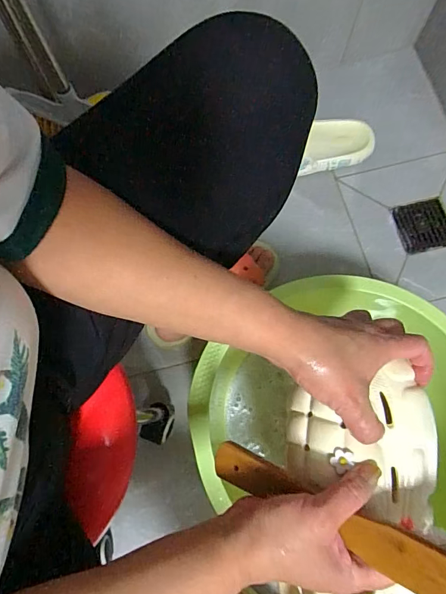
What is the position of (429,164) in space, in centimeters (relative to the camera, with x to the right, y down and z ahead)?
(39.6, -25.2, 79.8)

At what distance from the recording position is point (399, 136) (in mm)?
808

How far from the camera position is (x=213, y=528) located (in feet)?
0.96

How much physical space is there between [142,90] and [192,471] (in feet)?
1.73

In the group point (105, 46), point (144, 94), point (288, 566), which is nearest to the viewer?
point (288, 566)

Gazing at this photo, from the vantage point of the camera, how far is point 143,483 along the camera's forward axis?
1.990 ft

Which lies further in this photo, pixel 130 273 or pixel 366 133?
pixel 366 133

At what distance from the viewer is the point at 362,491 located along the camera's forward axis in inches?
11.20

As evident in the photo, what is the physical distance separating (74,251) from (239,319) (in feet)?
0.39

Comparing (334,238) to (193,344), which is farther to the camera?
(334,238)

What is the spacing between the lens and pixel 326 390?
0.29 meters

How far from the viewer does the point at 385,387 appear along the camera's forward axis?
0.33 metres

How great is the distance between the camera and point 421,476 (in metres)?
0.32

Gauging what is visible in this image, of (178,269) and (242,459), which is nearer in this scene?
(178,269)

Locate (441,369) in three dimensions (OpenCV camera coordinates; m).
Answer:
(0.283, 0.096, 0.531)

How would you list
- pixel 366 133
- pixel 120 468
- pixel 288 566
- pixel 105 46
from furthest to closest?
pixel 366 133, pixel 105 46, pixel 120 468, pixel 288 566

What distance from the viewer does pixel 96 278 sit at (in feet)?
0.88

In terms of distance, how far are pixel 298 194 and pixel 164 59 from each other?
0.49 m

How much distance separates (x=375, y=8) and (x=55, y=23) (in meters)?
0.59

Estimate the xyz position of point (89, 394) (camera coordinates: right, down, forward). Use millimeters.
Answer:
(-141, 104, 422)

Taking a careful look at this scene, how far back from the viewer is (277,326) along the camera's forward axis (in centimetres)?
29.1

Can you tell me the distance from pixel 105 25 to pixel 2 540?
0.69 meters

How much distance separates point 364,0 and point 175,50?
2.259 feet
